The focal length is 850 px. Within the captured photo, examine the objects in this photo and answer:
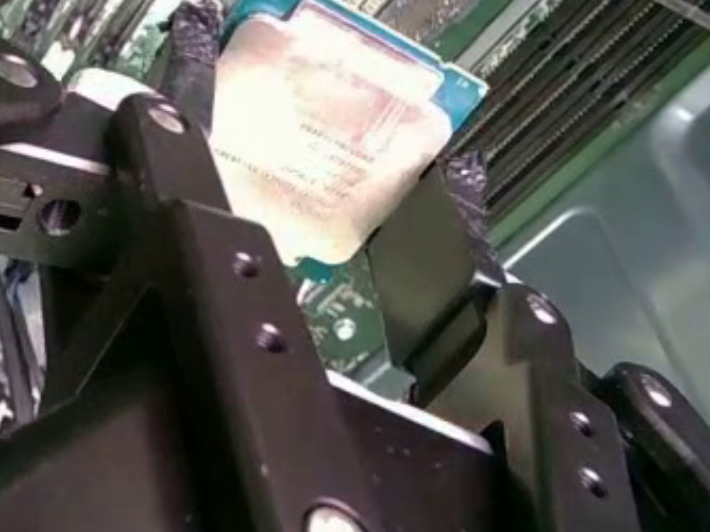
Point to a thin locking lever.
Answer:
[674,3]

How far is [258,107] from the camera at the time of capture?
5.52 inches

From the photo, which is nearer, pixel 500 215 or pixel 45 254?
pixel 45 254

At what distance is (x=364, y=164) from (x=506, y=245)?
0.446ft

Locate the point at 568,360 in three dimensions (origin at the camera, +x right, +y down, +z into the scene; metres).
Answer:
(0.028, 0.012, 0.118)

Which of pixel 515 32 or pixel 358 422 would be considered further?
pixel 515 32

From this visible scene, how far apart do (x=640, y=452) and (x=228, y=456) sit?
0.066m

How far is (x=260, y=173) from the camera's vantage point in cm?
14.8

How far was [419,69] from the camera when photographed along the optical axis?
0.142 m

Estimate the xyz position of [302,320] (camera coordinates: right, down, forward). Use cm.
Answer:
(-0.5, 0.5, 8.3)

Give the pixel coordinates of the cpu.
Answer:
(339, 126)

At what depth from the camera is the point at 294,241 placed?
0.524ft

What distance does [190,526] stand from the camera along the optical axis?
0.066 meters

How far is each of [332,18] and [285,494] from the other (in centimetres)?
9.2

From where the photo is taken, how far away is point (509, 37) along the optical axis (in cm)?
23.3

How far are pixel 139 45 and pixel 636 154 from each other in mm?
145

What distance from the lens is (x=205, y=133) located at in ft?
0.367

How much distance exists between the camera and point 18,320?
245 millimetres
